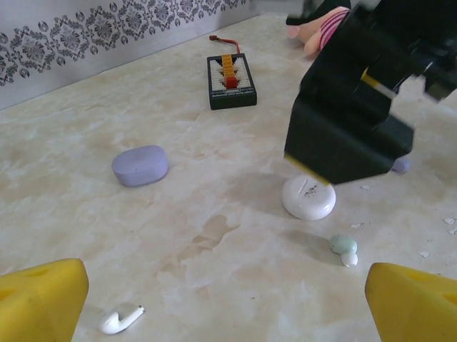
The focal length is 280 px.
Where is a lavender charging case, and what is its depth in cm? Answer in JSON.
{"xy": [138, 167], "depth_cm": 29.7}
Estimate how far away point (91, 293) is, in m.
0.23
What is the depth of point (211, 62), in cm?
47.9
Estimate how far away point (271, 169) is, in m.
0.31
